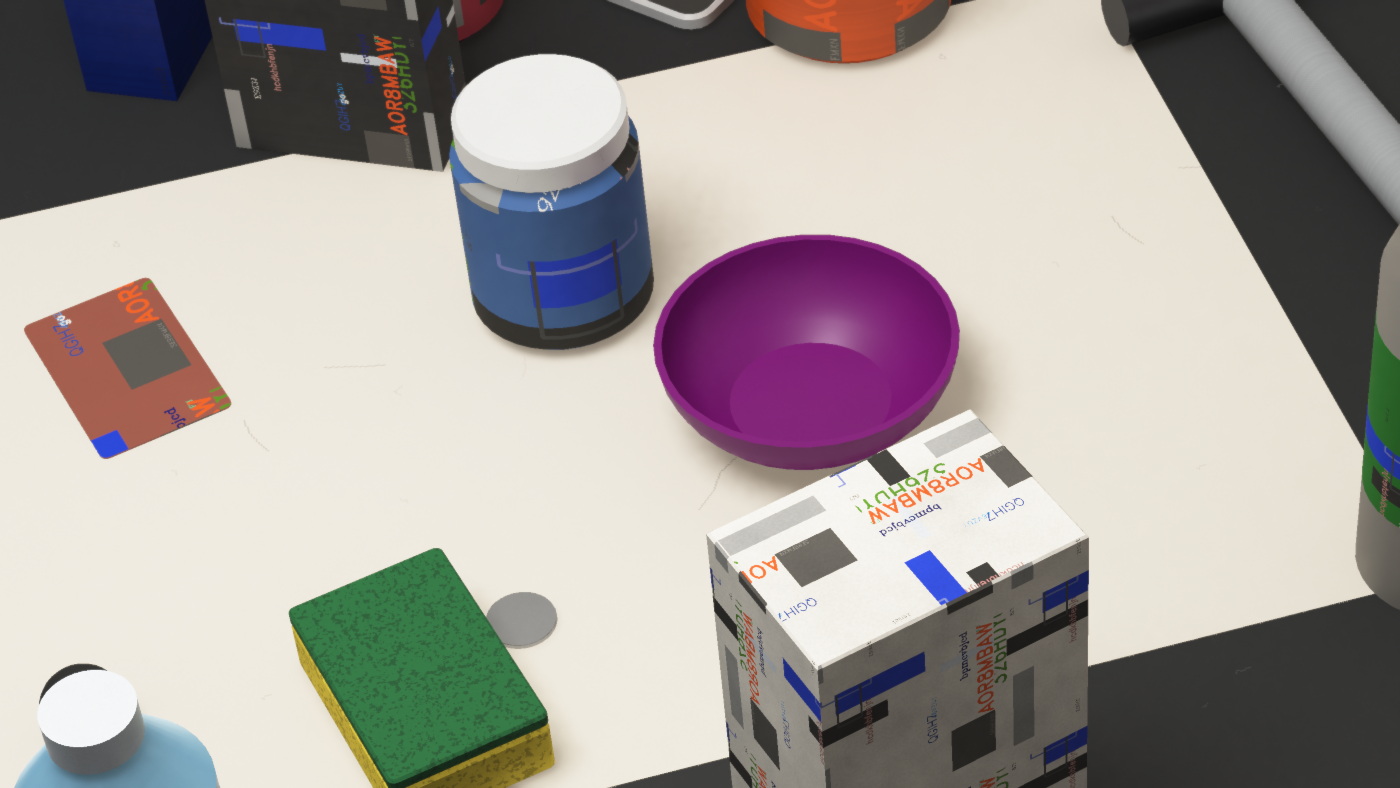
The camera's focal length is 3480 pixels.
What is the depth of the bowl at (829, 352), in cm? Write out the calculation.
True span ≈ 11.1 cm
Opposite edges: (654, 352), (957, 352)
Apparent span = 957 - 654 = 303 px
Distance from the camera = focal length * true span / apparent span = 3480 * 11.1 / 303 = 127.5 cm
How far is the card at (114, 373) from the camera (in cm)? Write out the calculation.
True span ≈ 5.4 cm
Opposite edges: (68, 402), (184, 332)
Apparent span = sqrt((184 - 68)^2 + (402 - 332)^2) = 135 px
Distance from the camera = focal length * true span / apparent span = 3480 * 5.4 / 135 = 139.2 cm
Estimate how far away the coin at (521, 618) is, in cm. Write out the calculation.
True span ≈ 2.3 cm
Opposite edges: (498, 634), (550, 601)
Apparent span = sqrt((550 - 498)^2 + (634 - 601)^2) = 62 px
Distance from the camera = focal length * true span / apparent span = 3480 * 2.3 / 62 = 129.1 cm
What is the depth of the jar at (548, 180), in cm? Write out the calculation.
True span ≈ 11.1 cm
Opposite edges: (528, 56), (575, 347)
Apparent span = sqrt((575 - 528)^2 + (347 - 56)^2) = 295 px
Distance from the camera = focal length * true span / apparent span = 3480 * 11.1 / 295 = 130.9 cm
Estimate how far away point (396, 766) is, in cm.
115.6
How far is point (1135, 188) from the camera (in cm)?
137.6
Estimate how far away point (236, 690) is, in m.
1.22
